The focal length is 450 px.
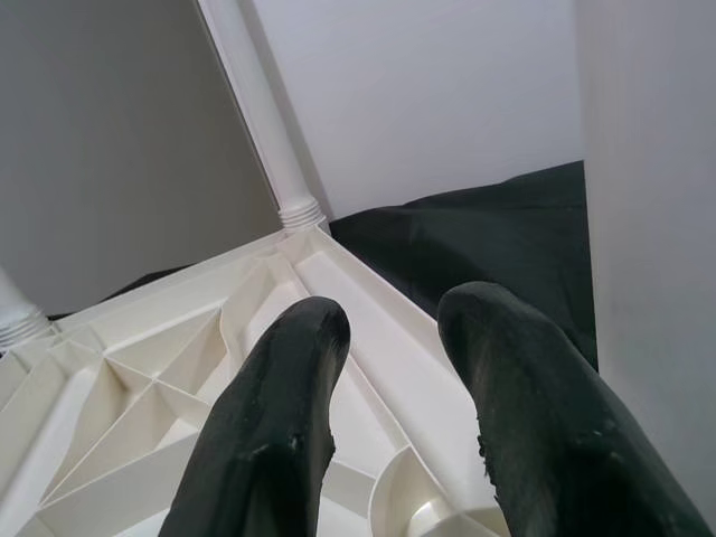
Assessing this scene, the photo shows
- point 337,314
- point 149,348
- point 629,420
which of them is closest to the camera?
point 629,420

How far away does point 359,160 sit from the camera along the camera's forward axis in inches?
21.66

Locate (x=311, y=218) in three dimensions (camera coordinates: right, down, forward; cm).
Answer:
(-5.9, -5.7, 58.5)

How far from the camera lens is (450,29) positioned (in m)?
0.486

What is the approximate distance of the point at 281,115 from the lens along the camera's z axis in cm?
56.1

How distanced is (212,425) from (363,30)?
1.722ft

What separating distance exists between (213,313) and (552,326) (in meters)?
0.449

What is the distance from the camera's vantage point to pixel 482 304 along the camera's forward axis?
85 mm

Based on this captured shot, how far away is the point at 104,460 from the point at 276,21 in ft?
1.552

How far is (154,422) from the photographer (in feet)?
1.067

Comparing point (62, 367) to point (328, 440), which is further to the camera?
point (62, 367)

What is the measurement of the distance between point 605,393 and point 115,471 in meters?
0.284

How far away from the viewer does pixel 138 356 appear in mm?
442

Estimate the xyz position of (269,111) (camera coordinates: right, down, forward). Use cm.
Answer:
(-10.9, -18.7, 56.0)

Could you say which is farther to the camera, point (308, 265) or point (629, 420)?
point (308, 265)

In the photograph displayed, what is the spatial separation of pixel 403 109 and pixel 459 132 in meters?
0.070

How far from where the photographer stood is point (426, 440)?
0.237m

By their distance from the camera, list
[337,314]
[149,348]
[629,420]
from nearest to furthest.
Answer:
[629,420]
[337,314]
[149,348]

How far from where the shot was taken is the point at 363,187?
558 millimetres

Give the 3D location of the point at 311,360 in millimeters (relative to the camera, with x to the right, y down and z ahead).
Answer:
(-7, 16, 72)

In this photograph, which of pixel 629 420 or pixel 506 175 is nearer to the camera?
pixel 629 420

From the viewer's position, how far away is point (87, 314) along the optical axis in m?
0.482

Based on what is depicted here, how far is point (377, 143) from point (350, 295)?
21.1 centimetres
